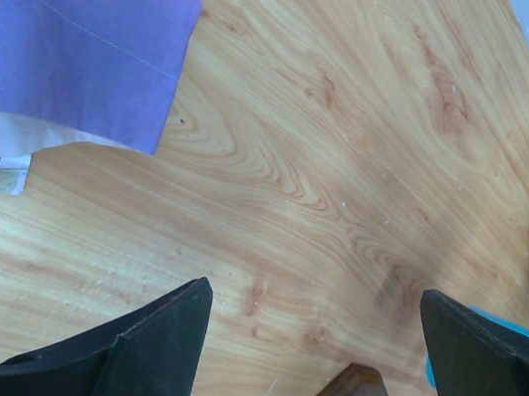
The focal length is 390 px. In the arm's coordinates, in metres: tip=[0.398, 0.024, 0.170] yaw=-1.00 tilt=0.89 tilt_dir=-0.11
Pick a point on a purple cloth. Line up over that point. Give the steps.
Purple cloth: at (90, 60)
Spot straight below the gripper: (178, 226)
Gap right in the image: about -0.050 m
Gap up in the image: about 0.095 m
Image right, in the arm's axes = (cos(yaw), sin(yaw)) = (cos(-1.00), sin(-1.00)) = (0.540, -0.841)
Image up, in the arm's axes = (-sin(yaw), cos(yaw)) = (0.841, 0.540)
Move = gap right * image right + gap up * image up = -0.050 * (0.540, -0.841) + 0.095 * (0.841, 0.540) = (0.053, 0.093) m
New position = tip + move = (0.398, 0.024) + (0.053, 0.093) = (0.451, 0.117) m
Distance to move = sqrt(0.053^2 + 0.093^2) = 0.107 m
Lined up already (within 0.02 m)? 0.107 >= 0.02, so no
